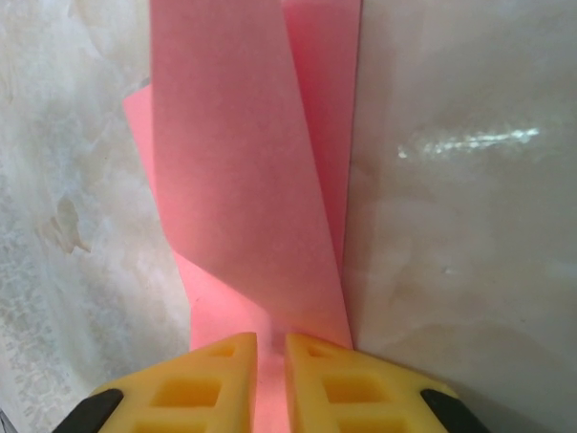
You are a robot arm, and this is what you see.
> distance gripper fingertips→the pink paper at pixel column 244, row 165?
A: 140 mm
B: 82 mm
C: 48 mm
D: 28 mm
C
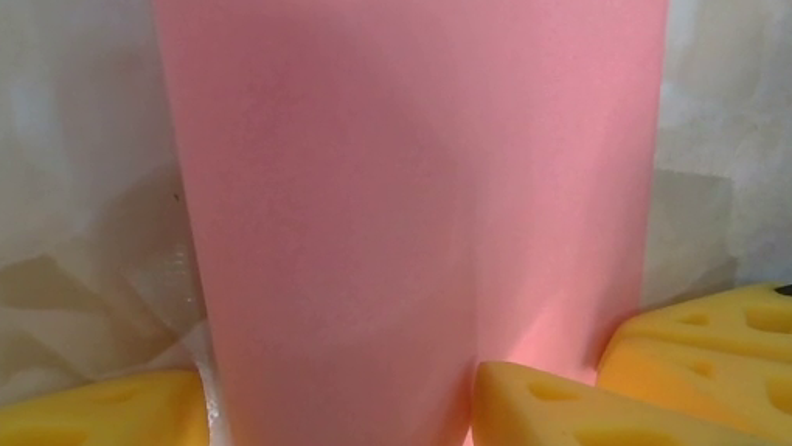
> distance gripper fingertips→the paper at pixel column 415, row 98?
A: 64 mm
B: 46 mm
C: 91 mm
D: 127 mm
B
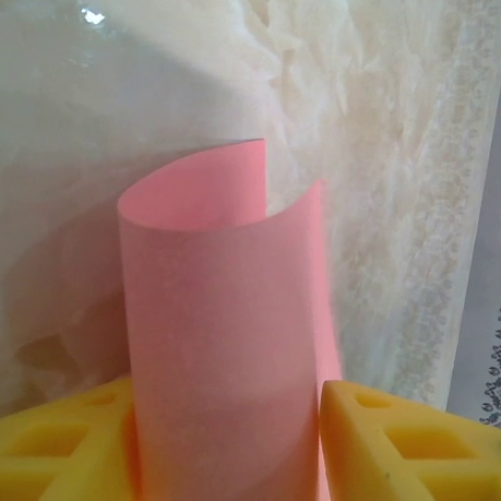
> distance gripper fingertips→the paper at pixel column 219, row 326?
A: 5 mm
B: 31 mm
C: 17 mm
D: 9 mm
B
